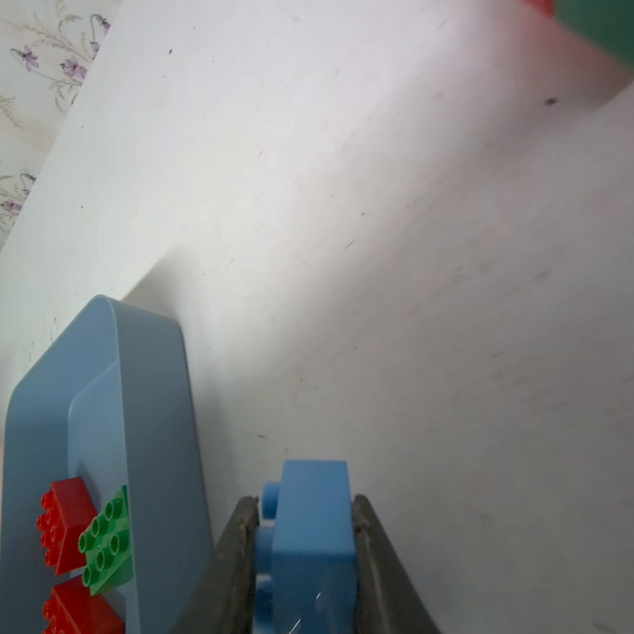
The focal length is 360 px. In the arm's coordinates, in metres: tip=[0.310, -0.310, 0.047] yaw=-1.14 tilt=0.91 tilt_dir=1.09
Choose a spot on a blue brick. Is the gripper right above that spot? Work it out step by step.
Blue brick: at (312, 549)
Going straight down, the gripper lands at: (372, 484)
Offset right in the picture ≈ 0.017 m (as if seen from straight overhead; perspective puts the point's pixel left of the landing spot)
Offset up in the picture ≈ 0.002 m
Picture right, in the arm's axes = (cos(yaw), sin(yaw)) = (cos(-1.14), sin(-1.14)) = (0.418, -0.909)
Picture up, in the arm's axes = (-sin(yaw), cos(yaw)) = (0.909, 0.418)
Move = offset right · picture right + offset up · picture up = 0.017 · (0.418, -0.909) + 0.002 · (0.909, 0.418) = (0.009, -0.015) m
New position = tip + move = (0.310, -0.310) + (0.009, -0.015) = (0.319, -0.325) m
Distance to move = √(0.009² + (-0.015)²) = 0.017 m
Lined up (within 0.02 m)? 0.017 < 0.02, so yes
